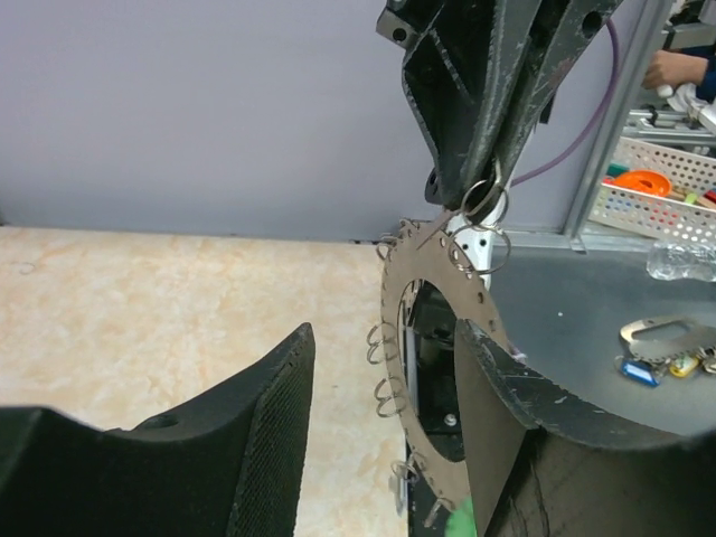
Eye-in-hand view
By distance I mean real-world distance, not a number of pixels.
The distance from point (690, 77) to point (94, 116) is 135.5 cm.
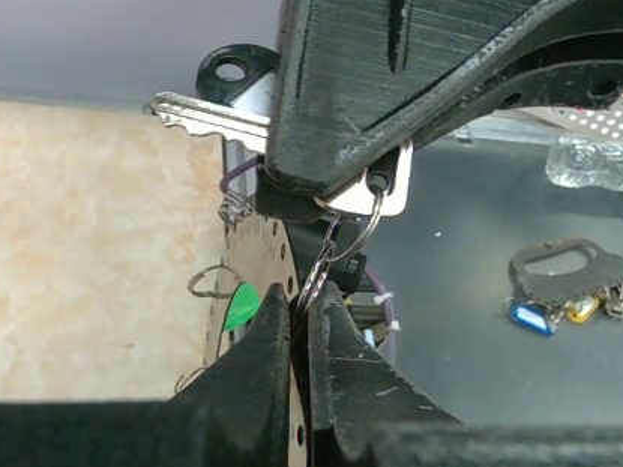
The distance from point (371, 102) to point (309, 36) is 1.9 cm.
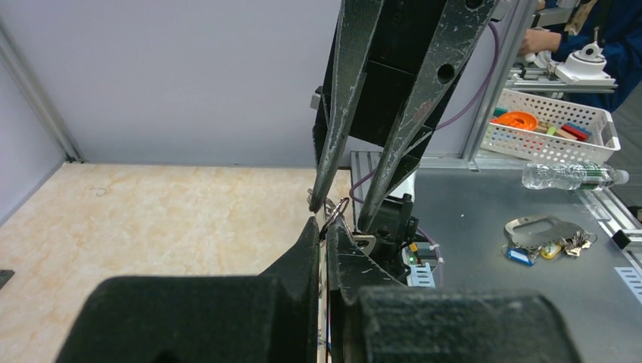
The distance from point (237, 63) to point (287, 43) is 11.7 cm.
